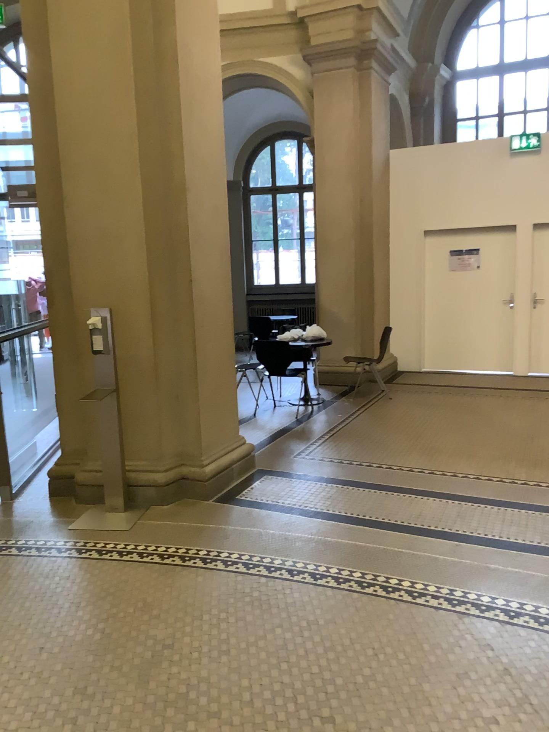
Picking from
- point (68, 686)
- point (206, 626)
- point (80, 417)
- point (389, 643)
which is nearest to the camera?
point (68, 686)

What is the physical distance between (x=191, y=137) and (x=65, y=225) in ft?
3.35

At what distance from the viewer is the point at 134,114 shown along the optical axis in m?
3.86

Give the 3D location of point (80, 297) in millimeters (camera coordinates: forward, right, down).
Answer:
(4066, -1306, -444)

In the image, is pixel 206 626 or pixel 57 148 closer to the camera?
pixel 206 626

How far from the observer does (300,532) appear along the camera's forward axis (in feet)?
11.8

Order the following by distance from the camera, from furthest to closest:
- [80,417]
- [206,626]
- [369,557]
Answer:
1. [80,417]
2. [369,557]
3. [206,626]

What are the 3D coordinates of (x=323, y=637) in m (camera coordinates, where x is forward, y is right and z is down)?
(2.56, 0.20, 1.15)

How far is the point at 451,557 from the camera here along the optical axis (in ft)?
10.5

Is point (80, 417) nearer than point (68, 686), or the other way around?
point (68, 686)

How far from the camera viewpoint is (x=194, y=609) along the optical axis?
9.22ft

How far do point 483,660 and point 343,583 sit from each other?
0.78m

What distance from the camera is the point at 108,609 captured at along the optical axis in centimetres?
283

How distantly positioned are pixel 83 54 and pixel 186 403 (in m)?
2.31

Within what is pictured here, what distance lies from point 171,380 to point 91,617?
1721 millimetres

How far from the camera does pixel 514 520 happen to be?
3645 mm

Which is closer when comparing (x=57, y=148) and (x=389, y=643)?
(x=389, y=643)

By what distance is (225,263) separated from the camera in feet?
14.6

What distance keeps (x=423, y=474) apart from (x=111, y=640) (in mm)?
2585

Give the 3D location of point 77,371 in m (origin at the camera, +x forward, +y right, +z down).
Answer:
(4.23, -1.38, 0.05)

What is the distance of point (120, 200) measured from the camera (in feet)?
12.8

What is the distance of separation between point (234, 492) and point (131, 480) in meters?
0.71

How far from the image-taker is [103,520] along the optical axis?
3838 millimetres
